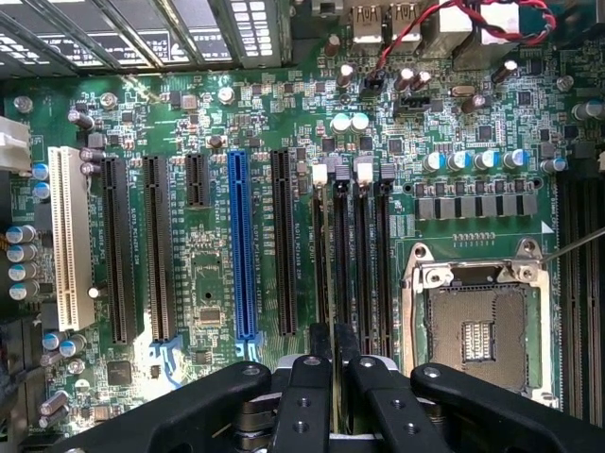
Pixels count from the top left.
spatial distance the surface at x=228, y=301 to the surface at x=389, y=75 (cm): 14.1
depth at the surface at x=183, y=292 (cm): 19.0
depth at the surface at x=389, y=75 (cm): 18.7
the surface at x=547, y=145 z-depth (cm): 18.9
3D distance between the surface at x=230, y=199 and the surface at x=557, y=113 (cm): 17.3
